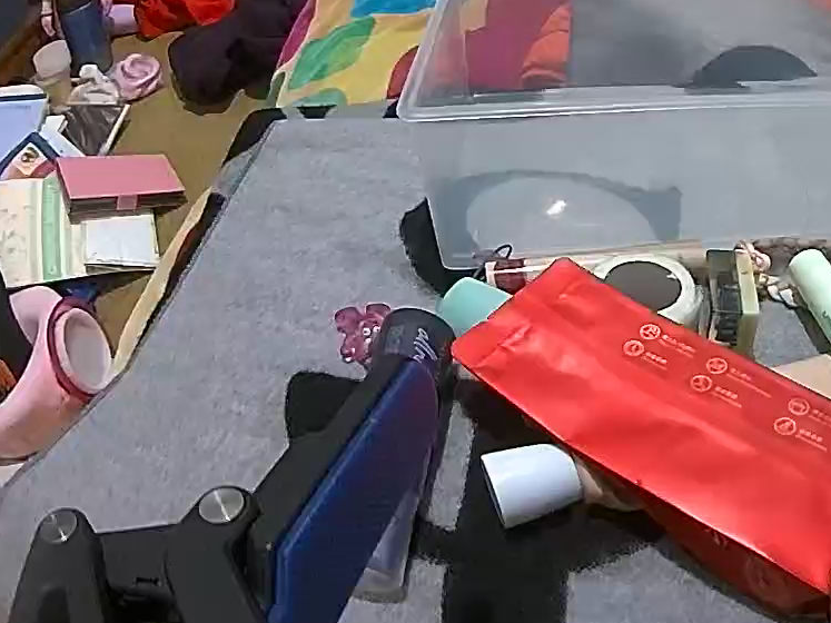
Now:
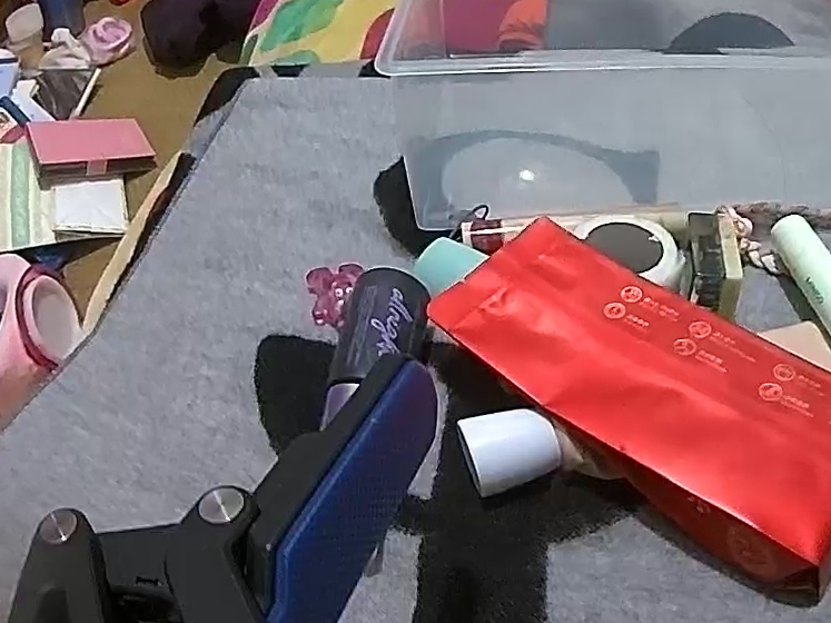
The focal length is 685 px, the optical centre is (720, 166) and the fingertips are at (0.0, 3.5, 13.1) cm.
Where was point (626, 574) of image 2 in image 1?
[647, 604]
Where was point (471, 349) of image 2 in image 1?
[493, 387]
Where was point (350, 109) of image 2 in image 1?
[376, 149]
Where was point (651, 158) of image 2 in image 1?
[672, 195]
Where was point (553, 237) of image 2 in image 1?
[573, 276]
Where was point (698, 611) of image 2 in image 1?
out of view
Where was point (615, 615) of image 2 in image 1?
out of view
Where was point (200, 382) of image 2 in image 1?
[231, 417]
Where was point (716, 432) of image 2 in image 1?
[732, 466]
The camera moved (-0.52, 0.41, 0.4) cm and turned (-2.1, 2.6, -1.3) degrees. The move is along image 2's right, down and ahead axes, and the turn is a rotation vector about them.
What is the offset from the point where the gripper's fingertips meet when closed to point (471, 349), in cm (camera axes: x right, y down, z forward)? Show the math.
Match in image 1: (493, 387)
Lens distortion: significant, but it mostly cancels in the depth
With the camera's turn undone = (493, 387) rotated by (2.1, -2.6, 1.3) degrees = (456, 357)
Disparity in x = 456 - 471 = -15 px
Pixels from centre = 456 - 720 = -264 px
Depth = (focal length × move right - pixels from centre × move ahead) / disparity = (685 × (-0.52) - (-264) × 0.4) / (-15) = (-356.2 - (-105.6)) / (-15) = -250.6 / (-15) = 16.7 cm
Right of the camera ≈ -6.6 cm
Down from the camera ≈ 4.8 cm
Offset = (right, down, depth) - fingertips = (-6.6, 4.8, 16.7) - (0.0, 3.5, 13.1) = (-6.6, 1.3, 3.6) cm
Between the fingers? no
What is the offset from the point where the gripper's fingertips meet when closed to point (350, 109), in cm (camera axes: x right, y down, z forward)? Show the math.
Match in image 1: (376, 149)
Lens distortion: too large to triangulate
Depth ≈ 29.4 cm
Right of the camera ≈ -17.8 cm
Down from the camera ≈ -2.7 cm
Offset = (right, down, depth) - fingertips = (-17.8, -2.7, 29.4) - (0.0, 3.5, 13.1) = (-17.8, -6.2, 16.3) cm
Between the fingers? no
